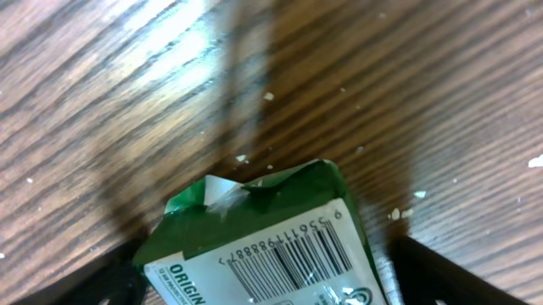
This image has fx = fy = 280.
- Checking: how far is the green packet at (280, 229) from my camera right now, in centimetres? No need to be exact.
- 6 cm.
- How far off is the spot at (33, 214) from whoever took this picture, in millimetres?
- 90 mm.
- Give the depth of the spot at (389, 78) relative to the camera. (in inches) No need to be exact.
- 3 in.
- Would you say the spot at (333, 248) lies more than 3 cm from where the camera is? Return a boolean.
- True
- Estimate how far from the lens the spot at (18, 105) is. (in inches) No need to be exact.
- 3 in.
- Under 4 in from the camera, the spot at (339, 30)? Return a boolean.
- True
